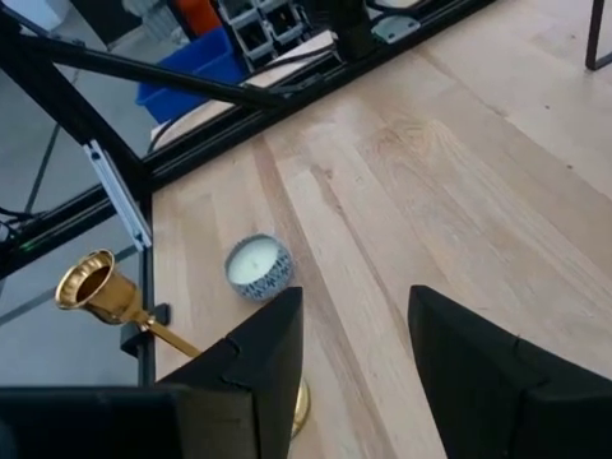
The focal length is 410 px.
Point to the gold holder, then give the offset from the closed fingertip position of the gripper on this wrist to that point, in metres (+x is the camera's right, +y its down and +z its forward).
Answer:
(115, 300), offset (-0.105, 0.015, 0.090)

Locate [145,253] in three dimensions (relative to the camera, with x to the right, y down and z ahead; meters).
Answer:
(-0.200, 0.030, 0.519)

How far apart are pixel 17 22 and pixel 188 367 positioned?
20.33 inches

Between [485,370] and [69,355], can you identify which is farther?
[69,355]

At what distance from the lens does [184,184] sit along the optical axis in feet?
1.914

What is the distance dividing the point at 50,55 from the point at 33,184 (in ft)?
9.704

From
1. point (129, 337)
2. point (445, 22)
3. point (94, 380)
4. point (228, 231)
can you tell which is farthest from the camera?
point (94, 380)

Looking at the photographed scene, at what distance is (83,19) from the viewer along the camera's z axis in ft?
14.348

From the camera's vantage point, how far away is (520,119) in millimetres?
403

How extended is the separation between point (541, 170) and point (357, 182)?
17.4 centimetres

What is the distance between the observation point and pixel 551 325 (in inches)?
10.91

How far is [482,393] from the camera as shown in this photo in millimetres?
66

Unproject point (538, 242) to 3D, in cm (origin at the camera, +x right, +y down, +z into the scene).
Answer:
(18.3, 1.1, 31.8)

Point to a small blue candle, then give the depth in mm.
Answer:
(255, 265), 380 mm

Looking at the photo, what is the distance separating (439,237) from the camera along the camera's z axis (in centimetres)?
35.8

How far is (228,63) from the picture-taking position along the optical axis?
6.839 ft

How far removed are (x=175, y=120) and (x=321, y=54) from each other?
0.873ft

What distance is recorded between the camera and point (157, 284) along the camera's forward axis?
0.472m

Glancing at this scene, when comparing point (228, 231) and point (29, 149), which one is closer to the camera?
point (228, 231)
